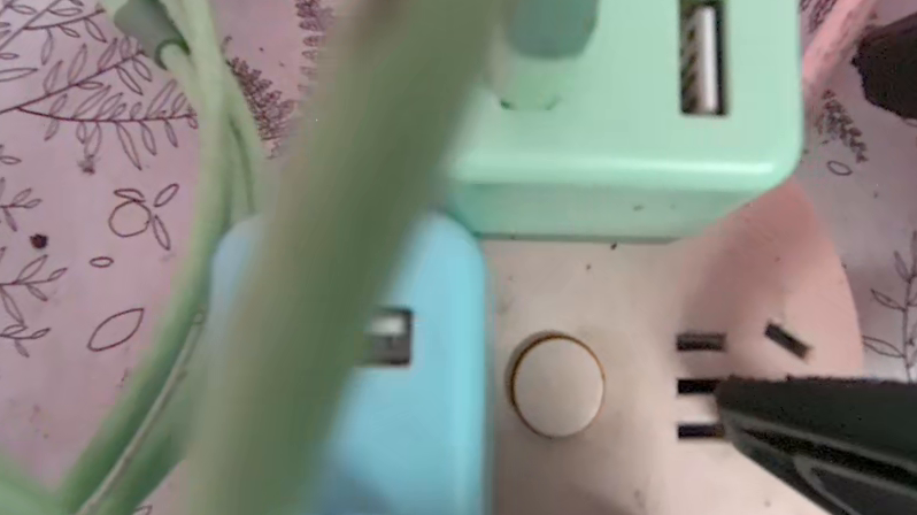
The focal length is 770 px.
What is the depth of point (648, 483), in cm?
12.0
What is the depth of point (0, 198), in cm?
13.8
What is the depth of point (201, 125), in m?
0.139
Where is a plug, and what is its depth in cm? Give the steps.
Location: (665, 133)
Endpoints: (503, 84), (799, 95)
Span in pixels = √((799 - 503)² + (95 - 84)²) = 296 px
Real span ≈ 3.1 cm
Distance = focal length × real span / span in pixels = 770 × 3.1 / 296 = 8.1 cm
